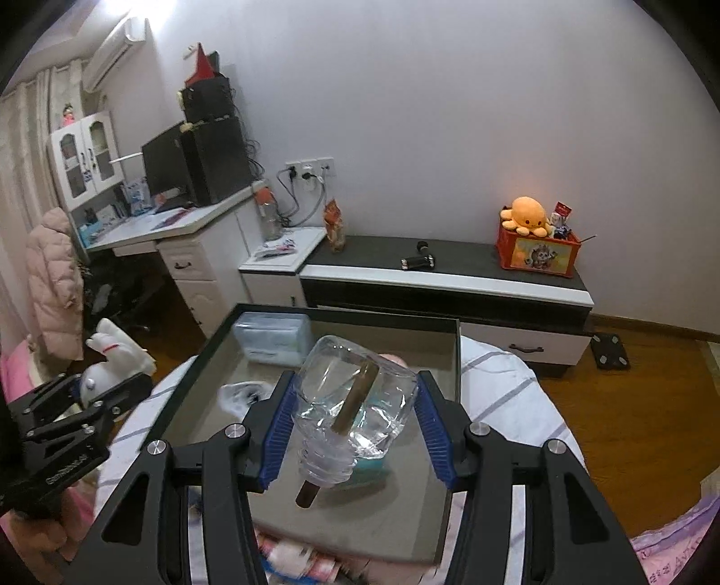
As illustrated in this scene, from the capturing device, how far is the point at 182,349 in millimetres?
1431

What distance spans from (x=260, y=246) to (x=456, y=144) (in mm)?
1003

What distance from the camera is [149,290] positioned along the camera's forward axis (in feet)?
6.032

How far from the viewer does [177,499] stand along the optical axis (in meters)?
0.052

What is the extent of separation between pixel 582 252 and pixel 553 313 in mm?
480

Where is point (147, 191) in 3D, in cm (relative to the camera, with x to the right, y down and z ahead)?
(-152.9, -86.7, 148.8)

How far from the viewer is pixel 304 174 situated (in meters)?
1.176

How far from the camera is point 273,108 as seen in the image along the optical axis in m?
1.002

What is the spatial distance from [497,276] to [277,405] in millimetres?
1030

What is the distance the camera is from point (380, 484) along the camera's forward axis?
0.671 ft

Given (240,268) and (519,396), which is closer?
(519,396)

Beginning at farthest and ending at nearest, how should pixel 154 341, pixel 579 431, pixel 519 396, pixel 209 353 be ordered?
pixel 154 341, pixel 579 431, pixel 209 353, pixel 519 396

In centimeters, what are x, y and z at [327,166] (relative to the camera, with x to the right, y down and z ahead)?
(-12.5, -64.7, 114.3)

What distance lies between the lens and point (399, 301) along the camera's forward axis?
3.353ft

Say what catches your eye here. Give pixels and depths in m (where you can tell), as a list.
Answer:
- bottle (356, 405)
- bed (509, 374): 0.276 m

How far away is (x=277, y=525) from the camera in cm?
17.9

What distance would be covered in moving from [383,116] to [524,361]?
45.97 inches

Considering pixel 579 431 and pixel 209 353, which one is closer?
pixel 209 353
